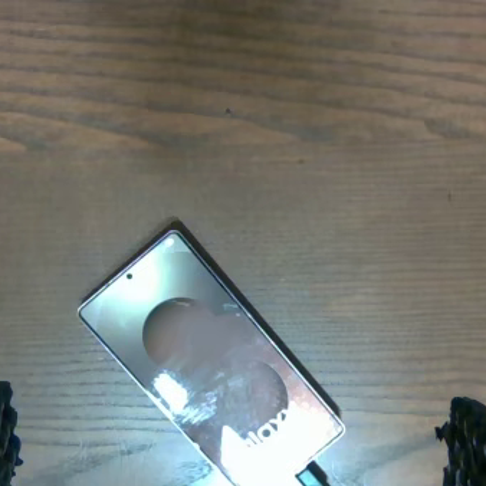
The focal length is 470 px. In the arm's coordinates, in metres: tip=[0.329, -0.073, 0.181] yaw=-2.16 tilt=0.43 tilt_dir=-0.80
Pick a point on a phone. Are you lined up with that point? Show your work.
Phone: at (168, 317)
Spot straight below the gripper: (212, 305)
Offset right in the image: about -0.026 m
Offset up in the image: about -0.006 m
Image right, in the arm's axes = (cos(yaw), sin(yaw)) = (cos(-2.16), sin(-2.16)) = (-0.556, -0.831)
Image up, in the arm's axes = (-sin(yaw), cos(yaw)) = (0.831, -0.556)
Move = offset right * image right + offset up * image up = -0.026 * (-0.556, -0.831) + (-0.006) * (0.831, -0.556) = (0.009, 0.025) m
New position = tip + move = (0.329, -0.073) + (0.009, 0.025) = (0.338, -0.048) m
Length of the move = sqrt(0.009^2 + 0.025^2) = 0.027 m
Lined up (within 0.02 m)? 0.027 >= 0.02, so no
